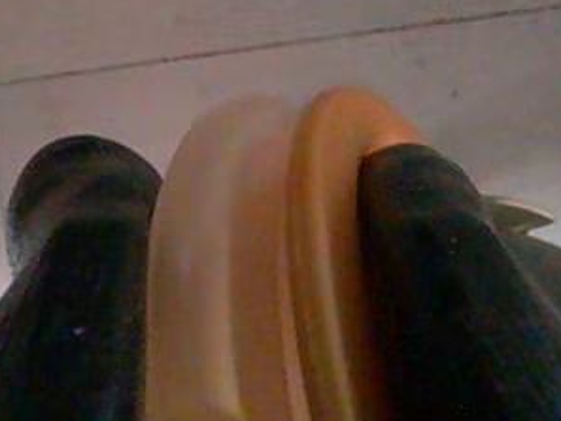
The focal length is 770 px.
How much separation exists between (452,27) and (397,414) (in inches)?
25.37

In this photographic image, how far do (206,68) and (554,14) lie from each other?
0.307 meters

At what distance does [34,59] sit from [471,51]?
379 millimetres

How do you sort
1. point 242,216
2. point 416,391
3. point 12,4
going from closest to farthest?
point 416,391 → point 242,216 → point 12,4

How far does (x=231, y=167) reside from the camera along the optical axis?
9.5cm

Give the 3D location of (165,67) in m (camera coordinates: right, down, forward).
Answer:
(-0.100, -0.124, 0.651)

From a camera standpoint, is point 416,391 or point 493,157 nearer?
point 416,391

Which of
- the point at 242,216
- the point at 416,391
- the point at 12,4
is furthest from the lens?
the point at 12,4

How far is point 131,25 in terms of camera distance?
2.101 ft

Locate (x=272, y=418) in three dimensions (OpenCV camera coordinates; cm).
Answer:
(-0.1, 2.0, 7.5)

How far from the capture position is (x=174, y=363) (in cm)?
7.7

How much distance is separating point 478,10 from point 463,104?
0.083 meters

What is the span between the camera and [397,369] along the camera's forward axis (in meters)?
0.069

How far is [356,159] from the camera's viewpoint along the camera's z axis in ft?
0.307

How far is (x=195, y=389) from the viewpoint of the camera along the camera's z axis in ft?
0.247

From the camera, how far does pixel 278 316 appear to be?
0.080 m

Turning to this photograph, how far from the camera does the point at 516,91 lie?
2.280 feet

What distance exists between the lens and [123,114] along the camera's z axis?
655 millimetres

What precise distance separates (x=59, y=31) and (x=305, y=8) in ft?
0.695

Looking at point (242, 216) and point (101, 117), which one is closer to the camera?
point (242, 216)

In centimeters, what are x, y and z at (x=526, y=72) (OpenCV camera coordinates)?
(21.4, -12.2, 69.3)

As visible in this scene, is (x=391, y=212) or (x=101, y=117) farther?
(x=101, y=117)

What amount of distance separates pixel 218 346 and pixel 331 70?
60.6 centimetres
